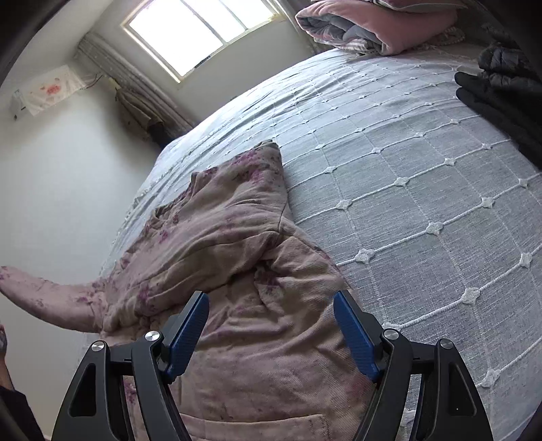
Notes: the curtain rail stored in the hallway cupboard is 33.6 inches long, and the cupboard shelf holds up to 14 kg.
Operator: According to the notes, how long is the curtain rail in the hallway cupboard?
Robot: 33.6 inches
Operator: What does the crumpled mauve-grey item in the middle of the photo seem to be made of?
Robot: It seems to be made of soft fabric.
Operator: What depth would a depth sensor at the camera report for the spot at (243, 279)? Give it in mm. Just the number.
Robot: 197
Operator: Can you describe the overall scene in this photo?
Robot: A robot's or hand-held gripper's dark jaws reach in from the bottom edge over a bed in a room with a sloped ceiling. A crumpled mauve-grey cloth is spread over part of a grey cover with a pale diamond pattern. More folded bedding and something black and soft lie further back, and daylight comes in from above.
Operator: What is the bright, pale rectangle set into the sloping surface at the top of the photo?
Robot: A window
